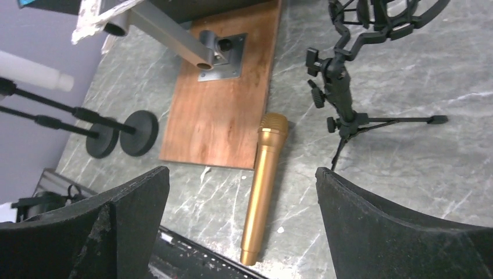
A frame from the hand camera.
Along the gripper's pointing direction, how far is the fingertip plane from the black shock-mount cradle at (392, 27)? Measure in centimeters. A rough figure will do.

Approx. 11 cm.

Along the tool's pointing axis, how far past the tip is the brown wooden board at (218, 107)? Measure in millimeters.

Approx. 280 mm.

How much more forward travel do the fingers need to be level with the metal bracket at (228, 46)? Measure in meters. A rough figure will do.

Approx. 0.35 m.

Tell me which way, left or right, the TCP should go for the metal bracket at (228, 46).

Left.

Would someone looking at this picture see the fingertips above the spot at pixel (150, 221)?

Yes.

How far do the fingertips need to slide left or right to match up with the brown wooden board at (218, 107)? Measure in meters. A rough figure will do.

0.06 m to the left.

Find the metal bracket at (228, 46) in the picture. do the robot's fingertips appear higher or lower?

Lower.

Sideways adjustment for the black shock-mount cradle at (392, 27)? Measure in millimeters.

118 mm to the right.

